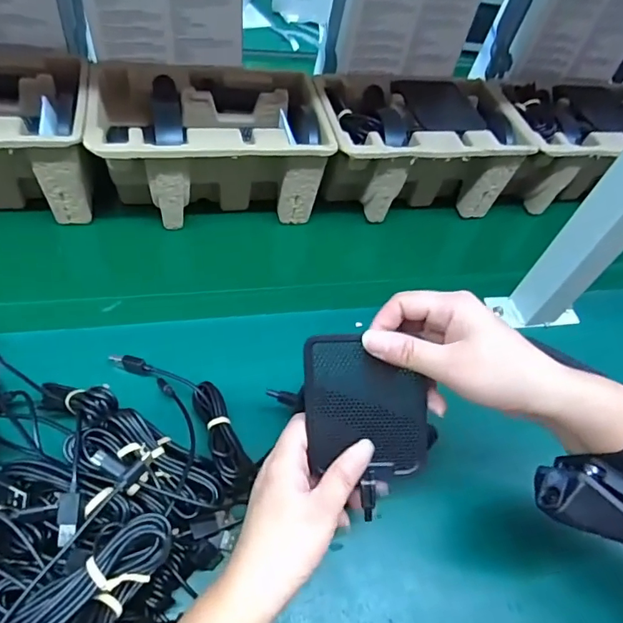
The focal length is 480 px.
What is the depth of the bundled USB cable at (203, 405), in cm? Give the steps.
Opposite edges: (121, 356), (247, 491)
True size ~ 14.2 cm
Apparent size = sqrt((247 - 121)**2 + (491 - 356)**2) = 185 px
Depth = focal length * true size / apparent size = 480 * 14.2 / 185 = 36.8 cm
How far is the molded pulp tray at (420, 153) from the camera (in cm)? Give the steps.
Opposite edges: (337, 149), (536, 149)
True size ~ 23.3 cm
Apparent size = 536 - 337 = 199 px
Depth = focal length * true size / apparent size = 480 * 23.3 / 199 = 56.2 cm
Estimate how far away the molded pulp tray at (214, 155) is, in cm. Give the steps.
Opposite edges: (83, 136), (337, 150)
True size ~ 27.1 cm
Apparent size = sqrt((337 - 83)**2 + (150 - 136)**2) = 254 px
Depth = focal length * true size / apparent size = 480 * 27.1 / 254 = 51.2 cm
